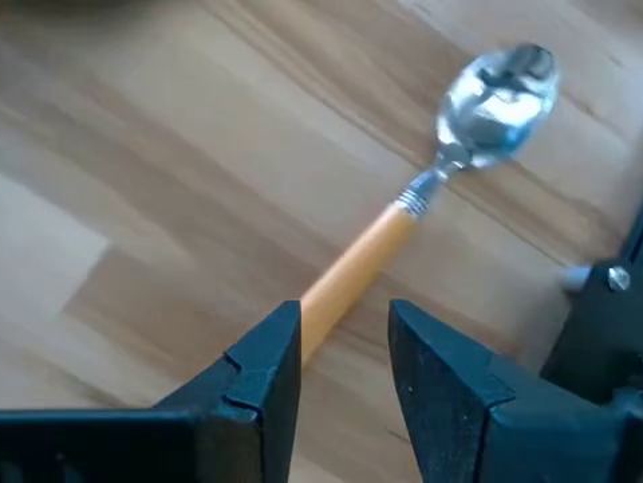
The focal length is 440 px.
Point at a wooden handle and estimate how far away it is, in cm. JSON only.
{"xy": [335, 293], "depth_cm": 18.7}
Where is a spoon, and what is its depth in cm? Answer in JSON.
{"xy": [503, 93], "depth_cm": 19.3}
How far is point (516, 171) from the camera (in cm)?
21.2
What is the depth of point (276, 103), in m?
0.192
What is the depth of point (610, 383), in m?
0.179
